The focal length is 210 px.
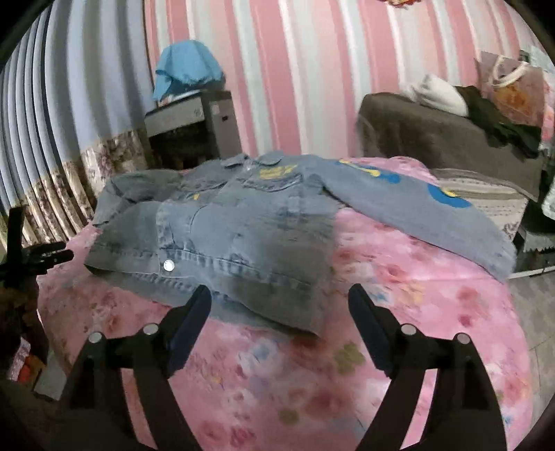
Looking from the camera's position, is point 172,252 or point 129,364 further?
point 172,252

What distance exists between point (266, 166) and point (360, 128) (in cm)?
65.4

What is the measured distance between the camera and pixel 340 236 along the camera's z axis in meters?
0.292

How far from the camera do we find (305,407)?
0.121m

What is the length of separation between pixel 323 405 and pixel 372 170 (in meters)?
0.450

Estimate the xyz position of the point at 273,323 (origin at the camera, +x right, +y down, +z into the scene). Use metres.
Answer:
(-0.004, 0.094, 0.197)

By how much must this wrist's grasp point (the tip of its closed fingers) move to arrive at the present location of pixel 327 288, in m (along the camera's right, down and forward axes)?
(0.048, 0.022, 0.072)

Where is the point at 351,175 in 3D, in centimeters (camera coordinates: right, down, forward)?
(15.6, -11.2, 42.4)

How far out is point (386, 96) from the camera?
2.224ft

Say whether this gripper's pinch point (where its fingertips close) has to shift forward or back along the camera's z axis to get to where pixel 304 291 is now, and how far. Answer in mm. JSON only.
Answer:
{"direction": "forward", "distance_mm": 60}

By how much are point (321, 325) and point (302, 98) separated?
102.6cm

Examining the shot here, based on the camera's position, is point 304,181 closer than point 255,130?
Yes

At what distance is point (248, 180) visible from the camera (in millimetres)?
498

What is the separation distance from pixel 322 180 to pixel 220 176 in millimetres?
302

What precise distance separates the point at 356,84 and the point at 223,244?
3.264 ft

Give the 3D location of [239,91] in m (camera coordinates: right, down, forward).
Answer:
(-0.201, -0.713, 0.944)

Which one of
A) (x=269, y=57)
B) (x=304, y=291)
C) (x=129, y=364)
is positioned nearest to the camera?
(x=129, y=364)

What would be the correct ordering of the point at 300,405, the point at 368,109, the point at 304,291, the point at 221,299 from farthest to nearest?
1. the point at 368,109
2. the point at 221,299
3. the point at 304,291
4. the point at 300,405

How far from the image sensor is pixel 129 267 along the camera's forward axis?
0.946ft

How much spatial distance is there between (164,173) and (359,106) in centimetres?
89.6

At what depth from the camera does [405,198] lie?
318 mm

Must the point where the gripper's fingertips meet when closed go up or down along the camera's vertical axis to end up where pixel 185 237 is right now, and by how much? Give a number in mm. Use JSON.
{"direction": "up", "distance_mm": 25}

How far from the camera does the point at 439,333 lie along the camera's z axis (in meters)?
0.140

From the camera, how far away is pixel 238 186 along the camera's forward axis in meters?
0.479

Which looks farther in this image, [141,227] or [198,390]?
[141,227]

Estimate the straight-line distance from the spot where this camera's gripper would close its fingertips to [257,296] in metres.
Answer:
0.082

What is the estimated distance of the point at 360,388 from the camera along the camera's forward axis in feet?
0.403
